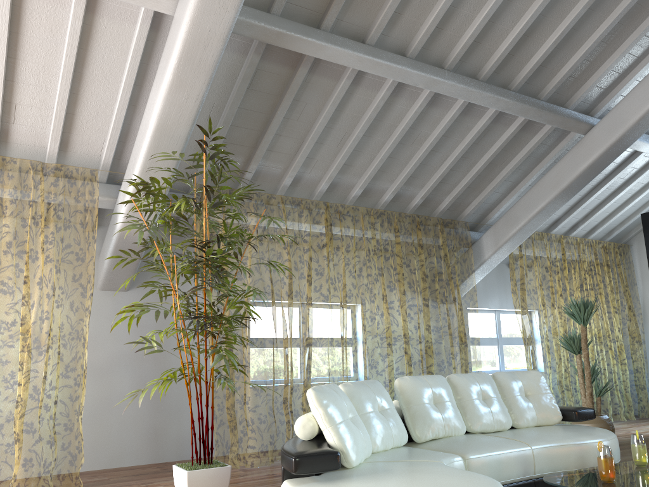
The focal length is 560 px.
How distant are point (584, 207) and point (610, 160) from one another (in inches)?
76.9

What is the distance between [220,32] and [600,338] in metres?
18.7

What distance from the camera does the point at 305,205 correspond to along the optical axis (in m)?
11.0

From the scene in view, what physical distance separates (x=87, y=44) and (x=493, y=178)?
4.57m

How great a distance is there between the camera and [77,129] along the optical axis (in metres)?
4.59

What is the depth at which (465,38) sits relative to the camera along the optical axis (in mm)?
4791

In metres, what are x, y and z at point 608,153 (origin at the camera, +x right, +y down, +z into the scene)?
(2.92, -0.93, 5.78)

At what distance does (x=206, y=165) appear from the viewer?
154 inches

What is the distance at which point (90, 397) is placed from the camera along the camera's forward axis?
5228 millimetres

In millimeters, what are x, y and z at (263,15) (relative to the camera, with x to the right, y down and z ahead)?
(-436, -1641, 4049)

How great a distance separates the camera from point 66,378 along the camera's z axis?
33.9 feet

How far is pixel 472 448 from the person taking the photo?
3.36 metres

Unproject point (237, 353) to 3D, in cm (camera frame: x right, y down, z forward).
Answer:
(-162, 205, 1050)

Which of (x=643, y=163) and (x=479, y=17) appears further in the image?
(x=643, y=163)

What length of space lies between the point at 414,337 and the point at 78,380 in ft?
20.6

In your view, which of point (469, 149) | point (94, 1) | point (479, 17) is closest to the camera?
point (94, 1)

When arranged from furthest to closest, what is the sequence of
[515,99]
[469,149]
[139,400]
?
[469,149] → [515,99] → [139,400]

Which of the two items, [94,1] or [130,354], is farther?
[130,354]

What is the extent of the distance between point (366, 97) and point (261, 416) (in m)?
6.63

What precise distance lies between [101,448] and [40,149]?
2743mm

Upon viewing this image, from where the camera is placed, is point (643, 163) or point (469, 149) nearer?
point (469, 149)

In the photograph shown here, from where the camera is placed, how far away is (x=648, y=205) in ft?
26.4

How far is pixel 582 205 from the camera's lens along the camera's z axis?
24.7ft
